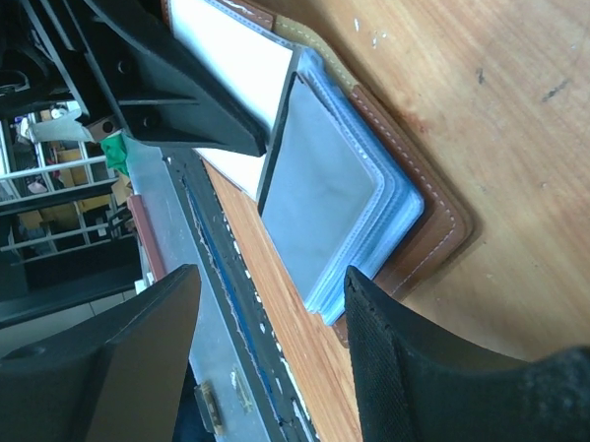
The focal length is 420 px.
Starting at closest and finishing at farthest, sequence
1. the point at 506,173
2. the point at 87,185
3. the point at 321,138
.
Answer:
the point at 506,173 → the point at 321,138 → the point at 87,185

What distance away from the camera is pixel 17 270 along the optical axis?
14.586ft

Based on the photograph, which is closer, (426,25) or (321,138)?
(426,25)

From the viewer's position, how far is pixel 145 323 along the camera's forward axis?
9.1 cm

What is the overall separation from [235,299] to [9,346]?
3.99 m

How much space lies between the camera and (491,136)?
0.10m

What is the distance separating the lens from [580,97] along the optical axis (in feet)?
0.27

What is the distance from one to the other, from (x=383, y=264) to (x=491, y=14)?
0.08m

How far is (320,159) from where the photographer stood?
0.15 metres

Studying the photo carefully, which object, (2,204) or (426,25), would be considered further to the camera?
(2,204)

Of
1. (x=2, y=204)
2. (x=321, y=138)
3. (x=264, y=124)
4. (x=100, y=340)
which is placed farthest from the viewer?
(x=2, y=204)

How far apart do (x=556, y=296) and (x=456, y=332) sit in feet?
0.12

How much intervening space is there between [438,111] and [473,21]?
0.078 feet

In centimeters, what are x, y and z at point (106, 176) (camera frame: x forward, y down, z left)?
(457.2, -48.6, 206.1)

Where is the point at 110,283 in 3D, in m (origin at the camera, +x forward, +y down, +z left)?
(3.859, 0.571, 1.699)

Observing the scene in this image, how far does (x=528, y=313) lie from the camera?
0.11 m

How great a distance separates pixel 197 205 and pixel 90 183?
4.62m

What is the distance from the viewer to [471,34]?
10.0 cm

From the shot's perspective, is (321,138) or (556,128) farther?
(321,138)

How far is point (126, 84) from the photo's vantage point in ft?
0.67

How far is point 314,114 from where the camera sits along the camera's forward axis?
5.71 inches

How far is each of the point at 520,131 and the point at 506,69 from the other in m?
0.01

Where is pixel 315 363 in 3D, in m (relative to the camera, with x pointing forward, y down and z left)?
(0.240, 0.080, -0.011)
